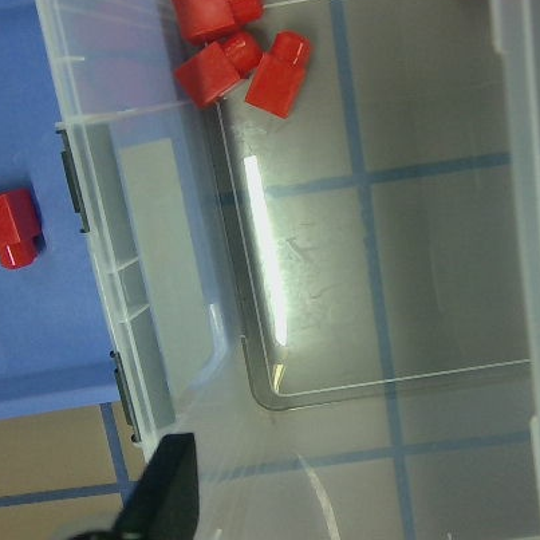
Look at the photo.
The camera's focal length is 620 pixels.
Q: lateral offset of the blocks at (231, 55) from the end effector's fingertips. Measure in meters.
left 0.085 meters
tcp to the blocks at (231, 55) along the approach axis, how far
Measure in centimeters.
roughly 27.7 centimeters
